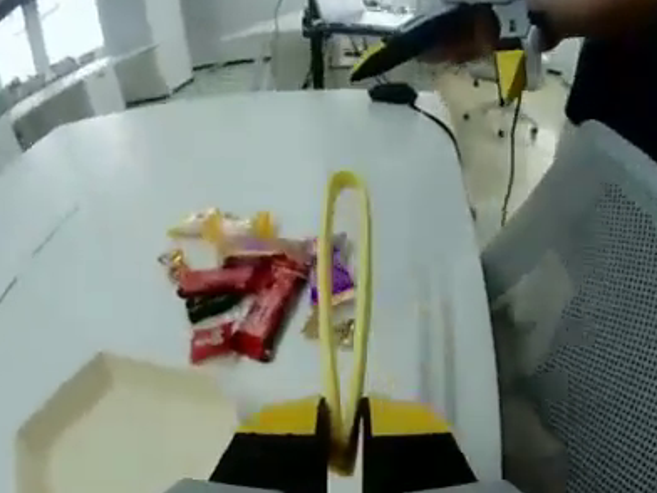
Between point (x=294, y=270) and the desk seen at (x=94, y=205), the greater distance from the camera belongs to the desk seen at (x=94, y=205).
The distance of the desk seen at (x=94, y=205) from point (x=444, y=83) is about 348 centimeters.
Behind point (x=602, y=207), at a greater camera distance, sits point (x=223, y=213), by 21 centimeters.
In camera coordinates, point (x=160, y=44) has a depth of 330 centimeters.
